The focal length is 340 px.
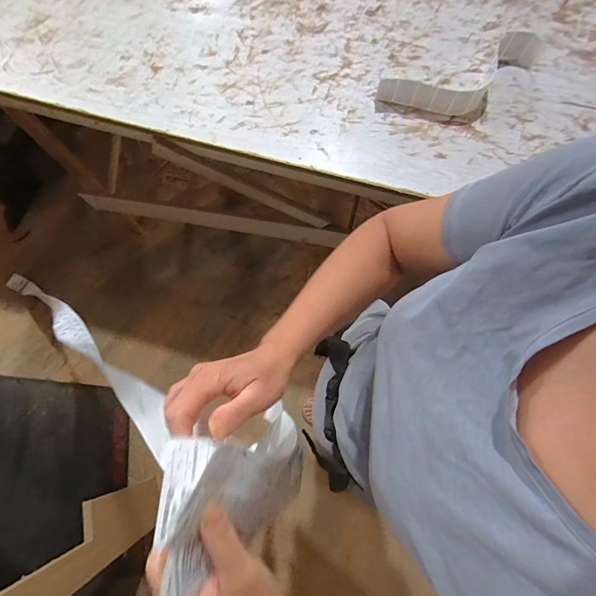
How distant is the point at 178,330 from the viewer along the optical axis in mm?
1552

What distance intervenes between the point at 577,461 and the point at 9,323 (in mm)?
1947

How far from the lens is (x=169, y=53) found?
2.754 feet

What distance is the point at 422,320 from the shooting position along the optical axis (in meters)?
0.274

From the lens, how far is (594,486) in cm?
17.9

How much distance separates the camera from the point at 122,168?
1.551 metres

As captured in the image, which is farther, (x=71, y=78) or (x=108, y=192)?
(x=108, y=192)

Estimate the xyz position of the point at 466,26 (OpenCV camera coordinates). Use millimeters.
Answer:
(410, -659, 849)

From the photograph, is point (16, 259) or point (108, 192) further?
point (16, 259)

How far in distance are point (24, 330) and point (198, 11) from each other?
142.1 centimetres

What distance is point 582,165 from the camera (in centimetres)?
21.2

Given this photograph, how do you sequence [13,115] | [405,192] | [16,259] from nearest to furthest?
[405,192]
[13,115]
[16,259]

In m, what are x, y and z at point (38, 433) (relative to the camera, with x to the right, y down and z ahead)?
(-0.645, 0.337, 0.826)

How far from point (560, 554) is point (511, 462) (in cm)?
4.6

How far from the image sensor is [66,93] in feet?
2.625

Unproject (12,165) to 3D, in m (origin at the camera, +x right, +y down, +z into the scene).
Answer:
(-1.151, -0.532, 1.352)

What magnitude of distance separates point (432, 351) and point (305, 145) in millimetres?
642

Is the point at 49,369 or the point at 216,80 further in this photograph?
the point at 49,369

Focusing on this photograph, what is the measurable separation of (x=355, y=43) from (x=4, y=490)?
129.6cm

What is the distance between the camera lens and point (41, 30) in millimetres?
858

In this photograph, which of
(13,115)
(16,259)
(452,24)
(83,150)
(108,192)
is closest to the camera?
(452,24)

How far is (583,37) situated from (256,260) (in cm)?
122.5

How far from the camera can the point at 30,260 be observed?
4.944 feet
